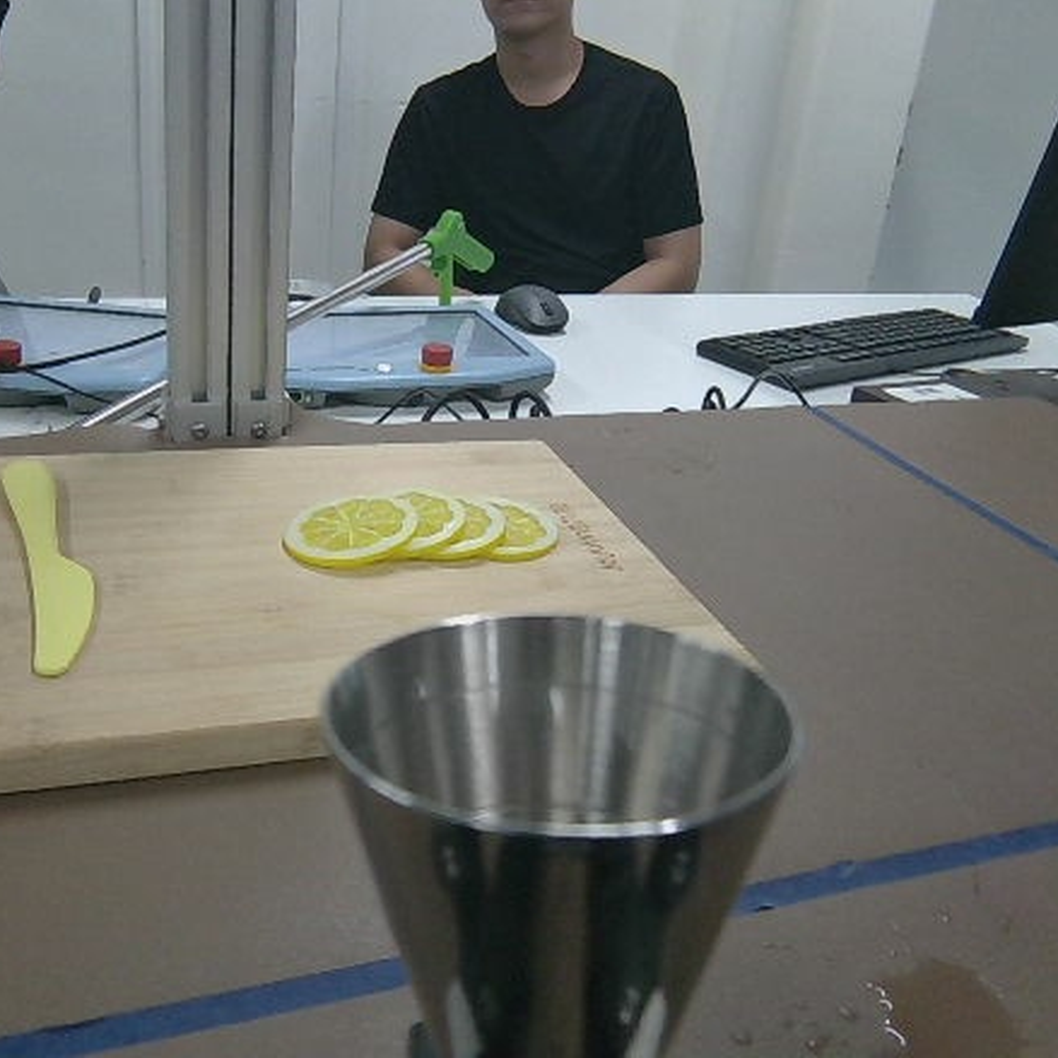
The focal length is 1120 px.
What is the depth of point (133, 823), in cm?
34.5
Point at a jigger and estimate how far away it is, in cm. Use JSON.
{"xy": [565, 779], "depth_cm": 14.5}
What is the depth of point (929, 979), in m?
0.314
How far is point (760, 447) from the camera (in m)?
0.702
